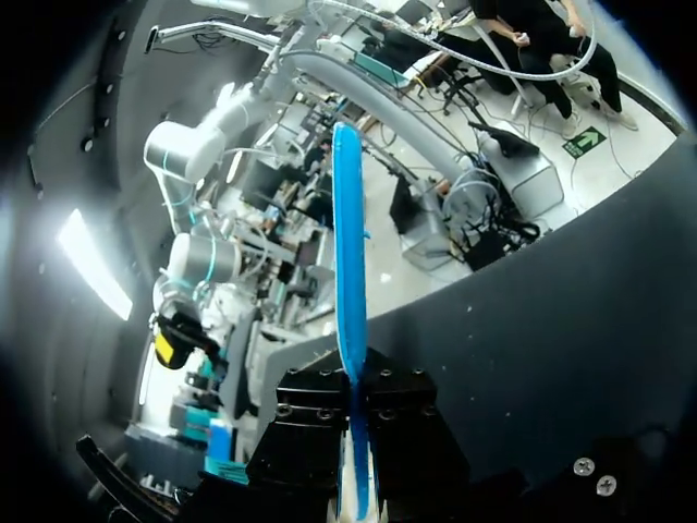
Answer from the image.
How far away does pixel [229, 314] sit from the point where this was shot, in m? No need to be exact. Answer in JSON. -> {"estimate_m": 4.1}
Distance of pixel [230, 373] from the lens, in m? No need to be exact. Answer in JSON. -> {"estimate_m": 1.4}
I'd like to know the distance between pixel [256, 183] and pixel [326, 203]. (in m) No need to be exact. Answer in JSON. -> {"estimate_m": 0.7}
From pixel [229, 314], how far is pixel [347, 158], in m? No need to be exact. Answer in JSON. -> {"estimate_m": 4.9}
